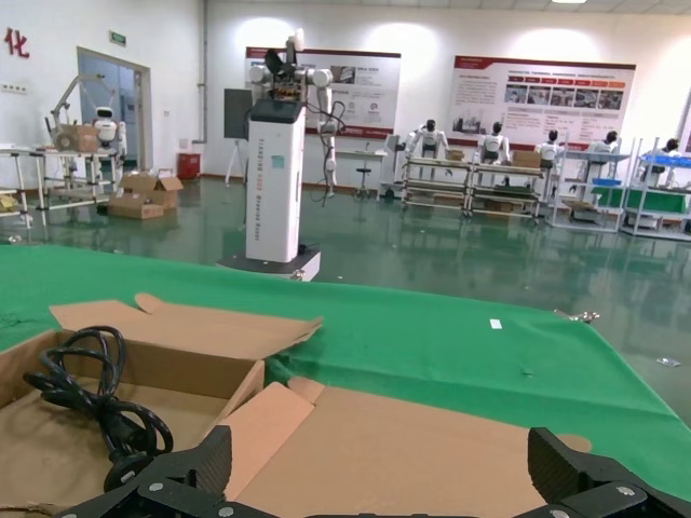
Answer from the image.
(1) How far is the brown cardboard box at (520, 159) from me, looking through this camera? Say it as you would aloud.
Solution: six hundred ten centimetres
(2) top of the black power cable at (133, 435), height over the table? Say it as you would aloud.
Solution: seven centimetres
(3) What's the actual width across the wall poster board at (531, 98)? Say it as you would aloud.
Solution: one hundred seventeen centimetres
